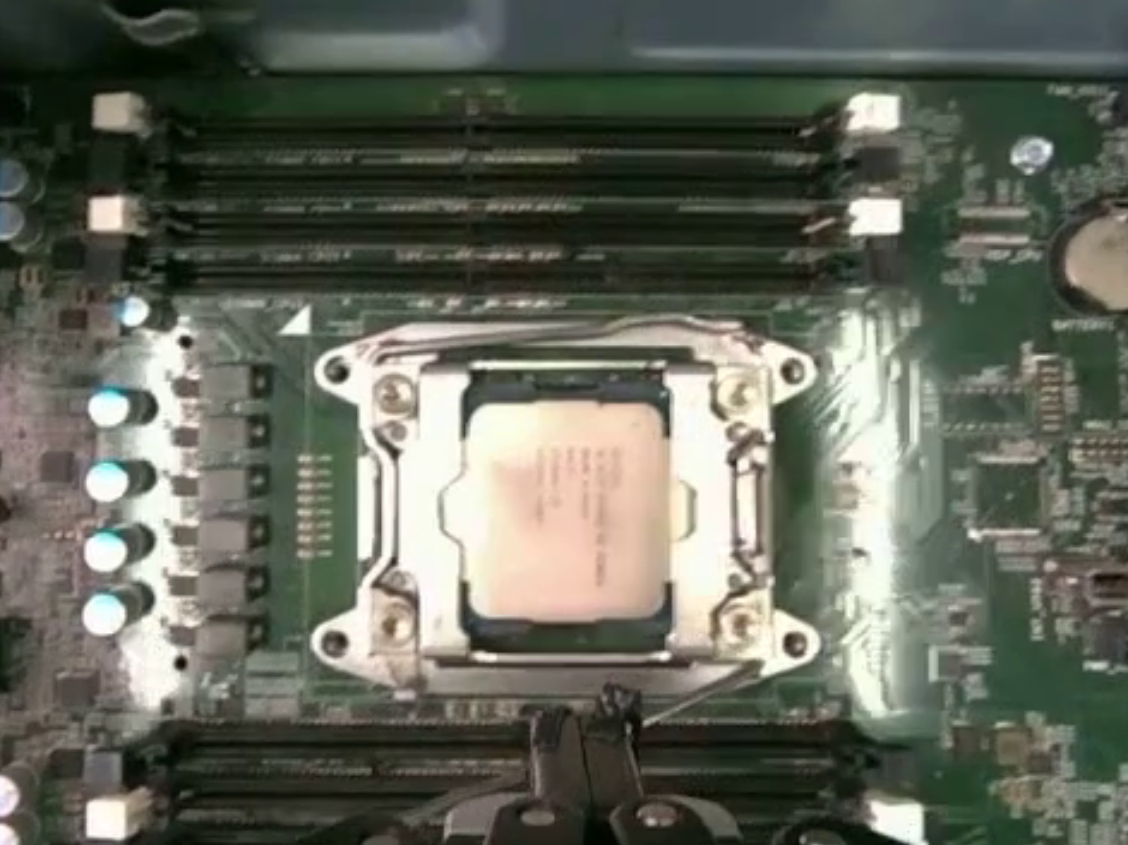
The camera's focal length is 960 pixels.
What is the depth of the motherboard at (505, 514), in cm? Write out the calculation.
Physical size ≈ 14.3 cm
Edges: (505, 77), (506, 771)
Size in pixels = √((506 - 505)² + (771 - 77)²) = 694 px
Distance from the camera = focal length × physical size / size in pixels = 960 × 14.3 / 694 = 19.8 cm
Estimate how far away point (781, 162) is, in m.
0.199
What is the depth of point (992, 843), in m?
0.195
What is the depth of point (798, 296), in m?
0.200
